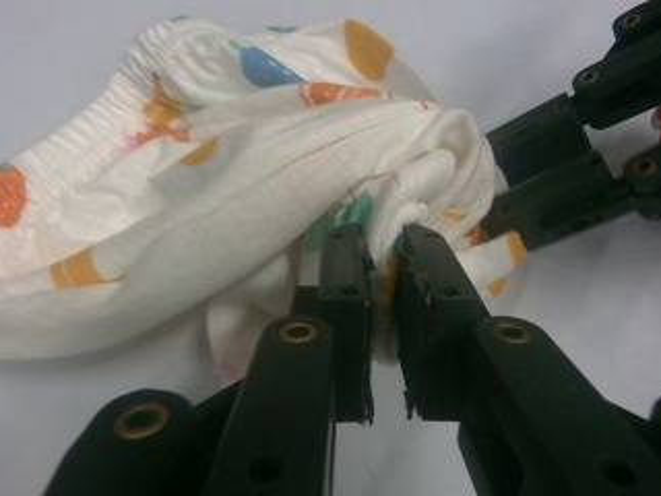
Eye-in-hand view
point (x=399, y=87) camera distance: 18 centimeters.
camera-to-point (x=536, y=32) distance: 23 centimeters.
depth reading for point (x=478, y=424): 7 centimeters.
point-to-point distance point (x=300, y=280)–point (x=166, y=364): 5 centimeters.
est. distance point (x=536, y=32) to point (x=399, y=87): 11 centimeters.
point (x=155, y=362) z-depth: 12 centimeters.
3D distance between point (x=478, y=424) and point (x=155, y=362): 9 centimeters.
point (x=300, y=280) compared to point (x=308, y=67), nearer: Point (x=300, y=280).
